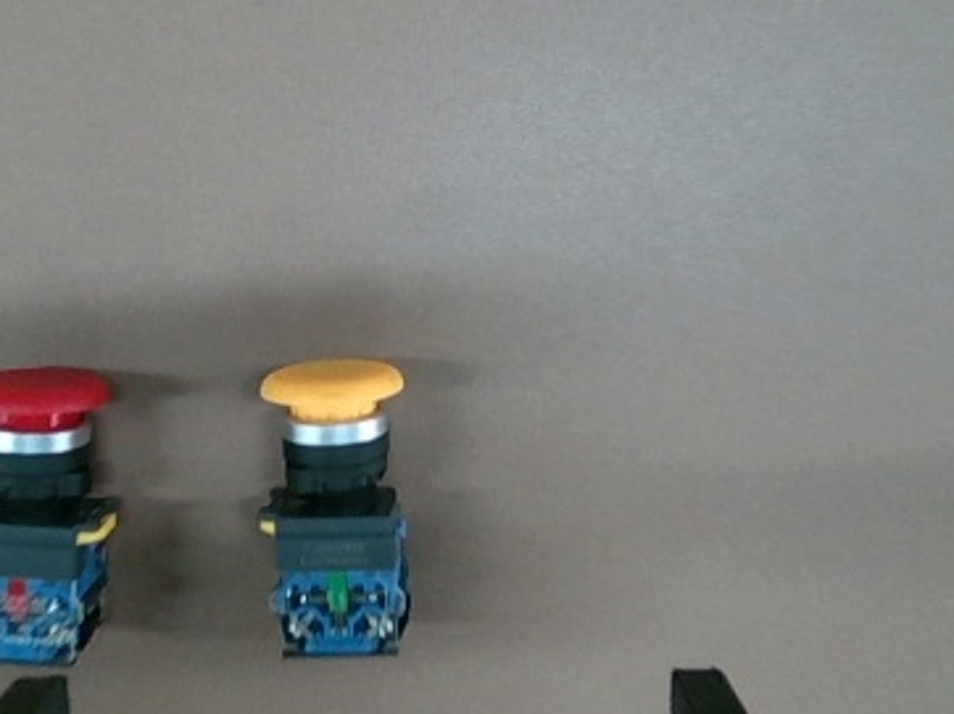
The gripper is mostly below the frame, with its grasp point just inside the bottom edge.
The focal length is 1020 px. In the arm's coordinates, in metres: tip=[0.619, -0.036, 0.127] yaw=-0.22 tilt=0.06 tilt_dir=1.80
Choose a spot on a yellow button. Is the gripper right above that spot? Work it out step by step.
Yellow button: at (336, 515)
Going straight down, the gripper lands at: (406, 508)
Gap right in the picture ~ -0.018 m
Gap up in the picture ~ 0.000 m
Picture right, in the arm's axes = (cos(yaw), sin(yaw)) = (cos(-0.22), sin(-0.22)) = (0.976, -0.218)
Picture up, in the arm's axes = (-sin(yaw), cos(yaw)) = (0.218, 0.976)
Move = gap right * picture right + gap up * picture up = -0.018 * (0.976, -0.218) + 0.000 * (0.218, 0.976) = (-0.018, 0.004) m
Target = tip + move = (0.619, -0.036) + (-0.018, 0.004) = (0.601, -0.032) m
Length of the move = sqrt((-0.018)**2 + 0.004**2) = 0.018 m
Lined up (within 0.02 m)? 0.018 < 0.02, so yes
